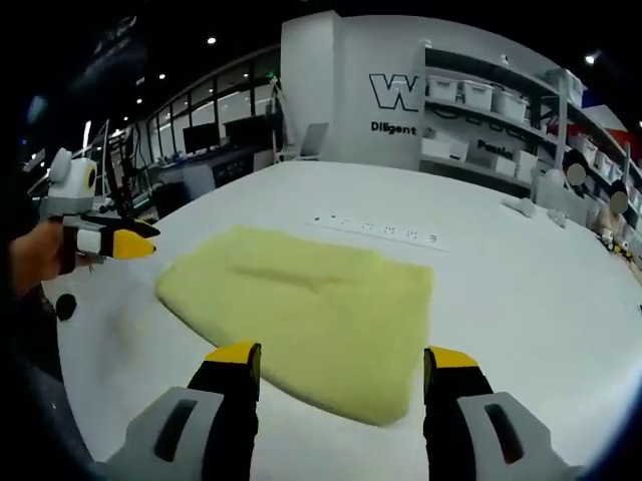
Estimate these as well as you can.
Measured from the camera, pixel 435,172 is 206.4 centimeters away.
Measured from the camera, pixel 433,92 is 130.9 centimeters away.
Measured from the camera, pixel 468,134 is 177.6 centimeters away.
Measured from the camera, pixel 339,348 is 18.0 centimeters away.
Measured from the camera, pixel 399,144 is 217.2 centimeters away.
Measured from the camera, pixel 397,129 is 208.5 centimeters away.
